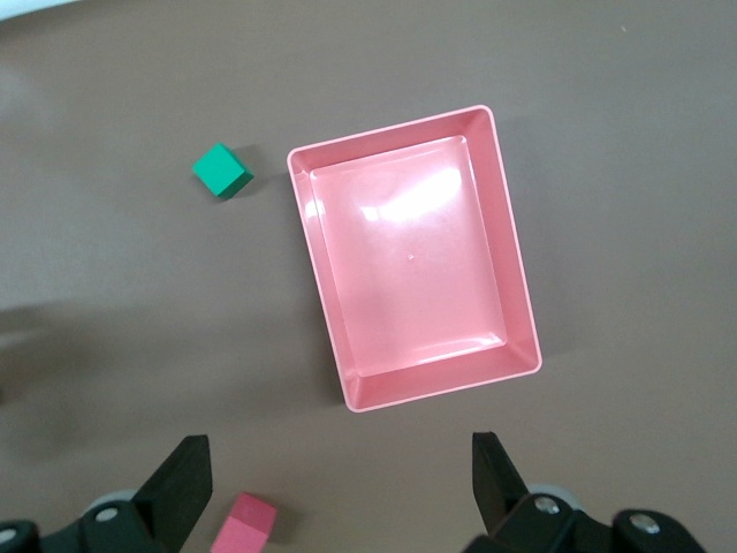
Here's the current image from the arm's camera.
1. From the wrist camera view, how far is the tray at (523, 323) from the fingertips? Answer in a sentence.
The straight-line distance between the gripper tips and the tray at (523, 323) is 0.448 m.
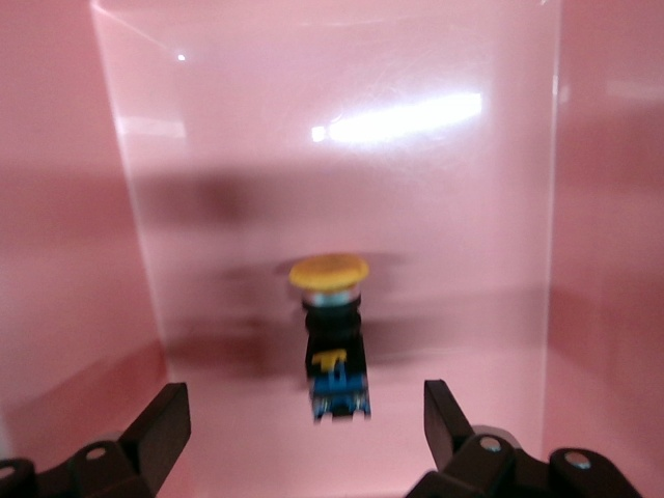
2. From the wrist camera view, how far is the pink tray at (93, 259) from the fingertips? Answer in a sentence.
The straight-line distance between the gripper tips and the pink tray at (93, 259) is 0.111 m.
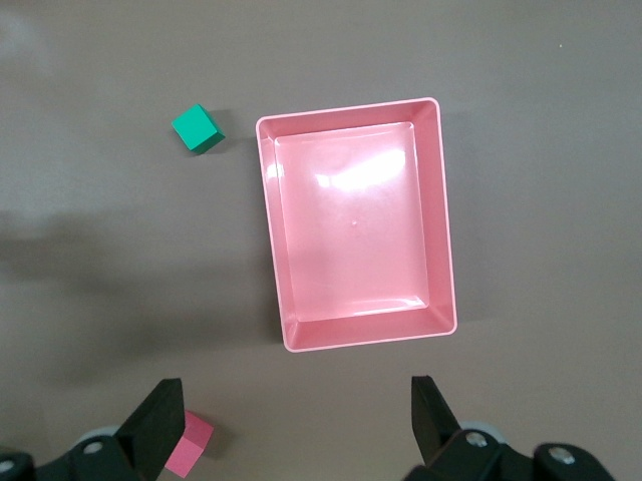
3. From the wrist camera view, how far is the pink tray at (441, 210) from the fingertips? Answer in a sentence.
The straight-line distance between the gripper tips and the pink tray at (441, 210) is 0.427 m.
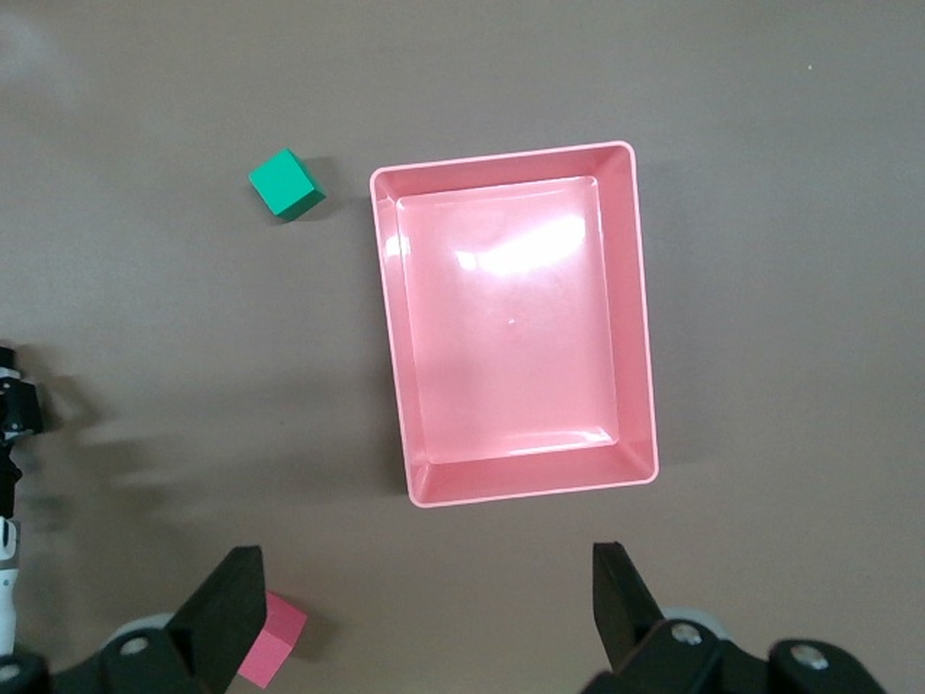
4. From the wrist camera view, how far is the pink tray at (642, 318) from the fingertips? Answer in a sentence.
The straight-line distance between the gripper tips and the pink tray at (642, 318) is 0.416 m.
